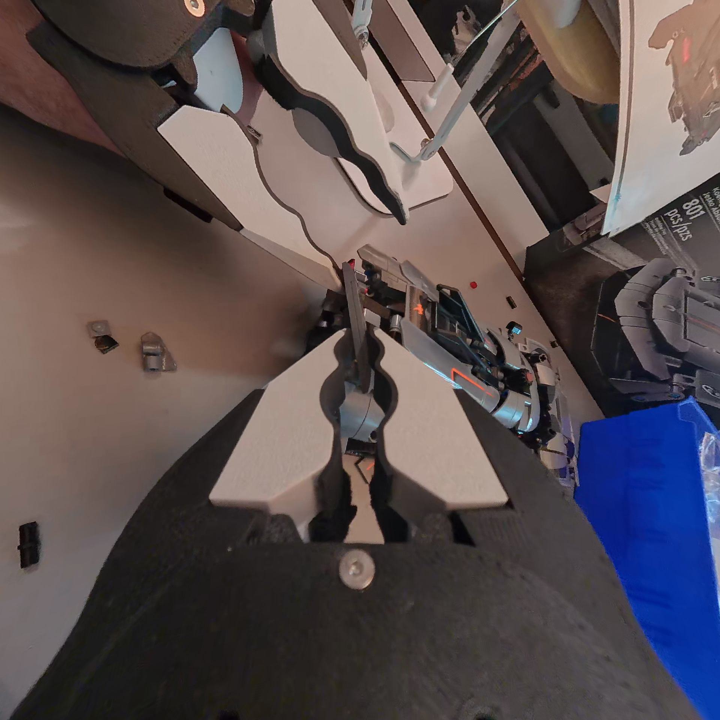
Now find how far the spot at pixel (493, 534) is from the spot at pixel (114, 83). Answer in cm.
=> 16.9 cm
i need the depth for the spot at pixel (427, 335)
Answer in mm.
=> 163 mm
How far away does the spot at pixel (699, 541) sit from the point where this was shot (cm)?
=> 22.3 cm
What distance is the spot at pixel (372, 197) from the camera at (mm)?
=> 292 mm
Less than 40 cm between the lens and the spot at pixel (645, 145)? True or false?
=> True
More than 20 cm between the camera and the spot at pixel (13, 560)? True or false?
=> False
